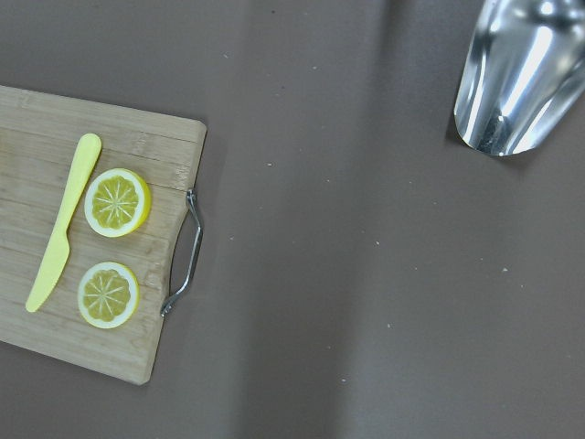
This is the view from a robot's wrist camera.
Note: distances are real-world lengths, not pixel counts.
### Measure the spot at pixel [576, 146] to the spot at pixel [41, 425], straight line.
The Euclidean distance from the spot at pixel [576, 146] to the spot at pixel [41, 425] measures 54.6 cm.

### Checking: how far is the spot at pixel [41, 425] from my camera right now?
Seen from the camera, the spot at pixel [41, 425] lies at a depth of 40.7 cm.

### Guess how far the spot at pixel [186, 289] is from the lens.
The estimated depth of the spot at pixel [186, 289] from the camera is 39.2 cm.

